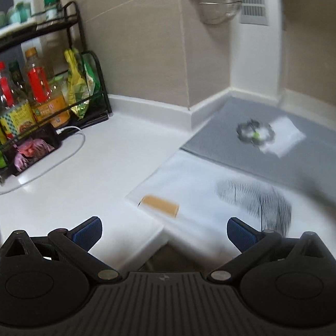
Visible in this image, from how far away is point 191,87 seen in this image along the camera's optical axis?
398 mm

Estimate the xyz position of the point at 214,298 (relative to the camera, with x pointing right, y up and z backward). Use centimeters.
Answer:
(1.4, -3.9, -4.7)

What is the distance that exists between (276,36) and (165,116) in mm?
379

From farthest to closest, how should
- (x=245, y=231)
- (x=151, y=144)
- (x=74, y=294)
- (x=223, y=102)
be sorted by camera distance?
(x=223, y=102) > (x=151, y=144) > (x=245, y=231) > (x=74, y=294)

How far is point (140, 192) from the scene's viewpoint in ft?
0.980

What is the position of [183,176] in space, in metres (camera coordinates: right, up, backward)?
(0.026, -0.013, -0.311)

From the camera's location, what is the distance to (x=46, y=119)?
1.397 feet

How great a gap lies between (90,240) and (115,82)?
20.58 inches

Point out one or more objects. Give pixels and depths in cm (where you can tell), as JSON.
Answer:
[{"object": "phone", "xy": [35, 147], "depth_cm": 42.3}, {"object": "white counter", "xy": [87, 181], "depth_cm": 35.1}, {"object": "white cable", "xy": [84, 139]}, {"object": "grey mat", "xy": [299, 160], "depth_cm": 32.4}]

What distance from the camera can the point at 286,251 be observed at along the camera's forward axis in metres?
0.077

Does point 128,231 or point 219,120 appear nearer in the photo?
point 128,231

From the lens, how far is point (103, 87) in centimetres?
52.3

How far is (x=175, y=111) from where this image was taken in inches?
17.09

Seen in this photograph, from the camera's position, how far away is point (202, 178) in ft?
1.002

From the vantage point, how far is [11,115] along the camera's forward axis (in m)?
0.356

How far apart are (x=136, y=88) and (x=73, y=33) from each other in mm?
341

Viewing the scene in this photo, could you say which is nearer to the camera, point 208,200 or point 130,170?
point 208,200

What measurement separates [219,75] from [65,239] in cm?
51.2
